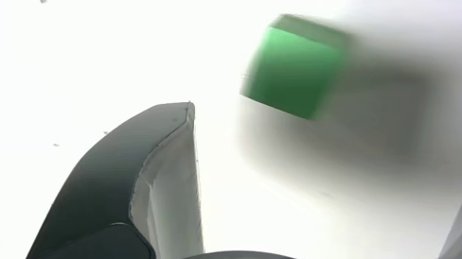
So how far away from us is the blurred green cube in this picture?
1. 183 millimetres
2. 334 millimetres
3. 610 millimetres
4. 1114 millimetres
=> 1. 183 millimetres
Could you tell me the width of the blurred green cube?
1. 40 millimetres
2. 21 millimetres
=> 1. 40 millimetres
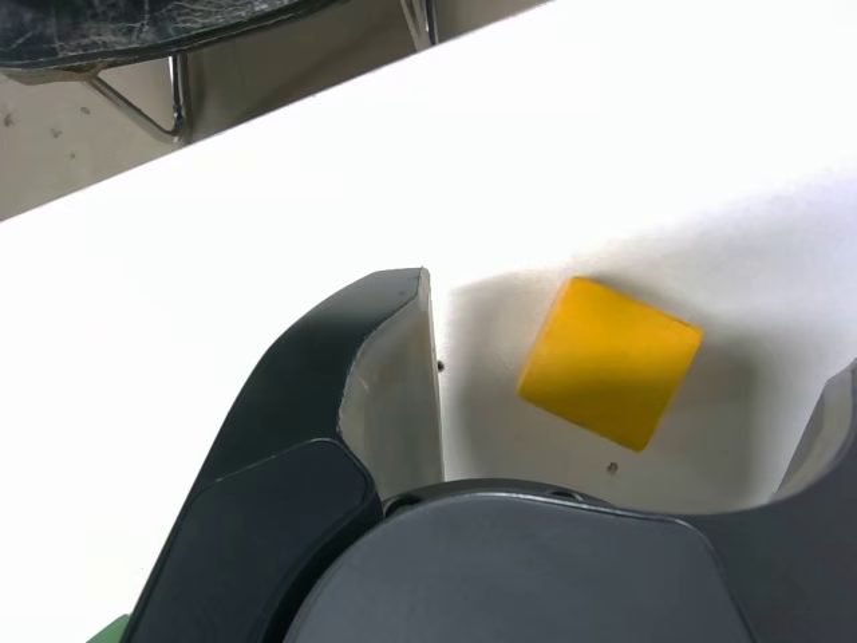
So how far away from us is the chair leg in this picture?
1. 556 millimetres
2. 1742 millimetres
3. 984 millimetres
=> 3. 984 millimetres
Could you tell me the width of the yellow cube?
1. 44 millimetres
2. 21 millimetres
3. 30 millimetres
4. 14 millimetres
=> 1. 44 millimetres
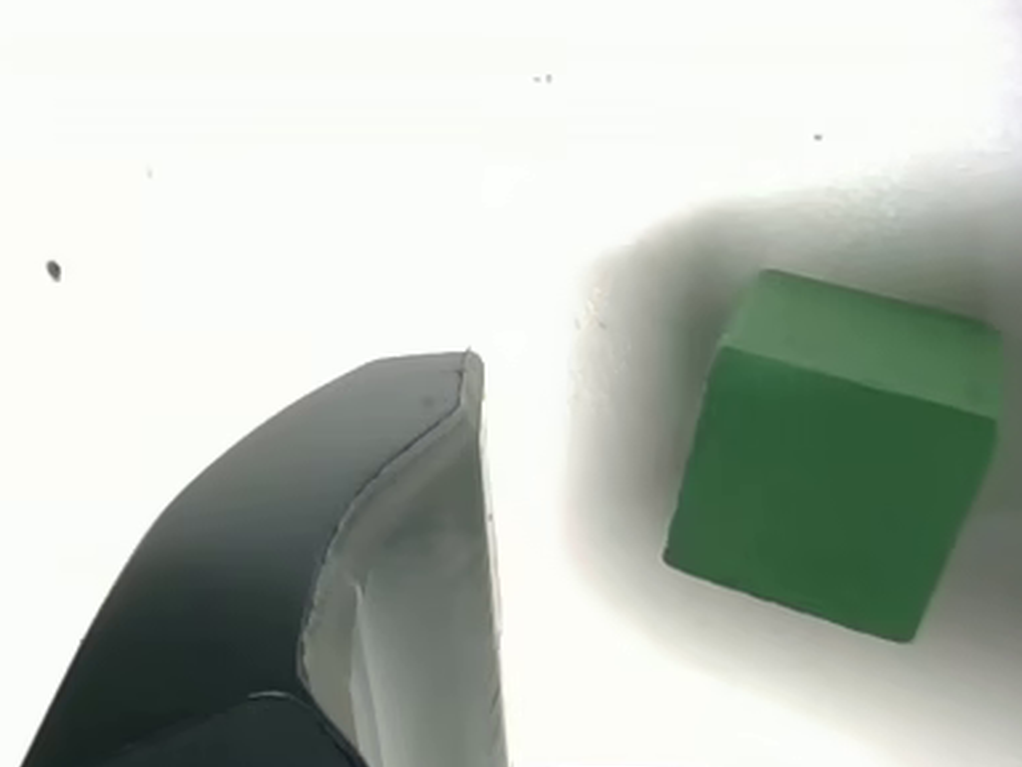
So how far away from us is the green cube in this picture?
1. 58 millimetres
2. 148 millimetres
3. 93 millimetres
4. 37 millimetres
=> 2. 148 millimetres
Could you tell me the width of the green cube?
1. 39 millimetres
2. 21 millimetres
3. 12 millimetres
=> 1. 39 millimetres
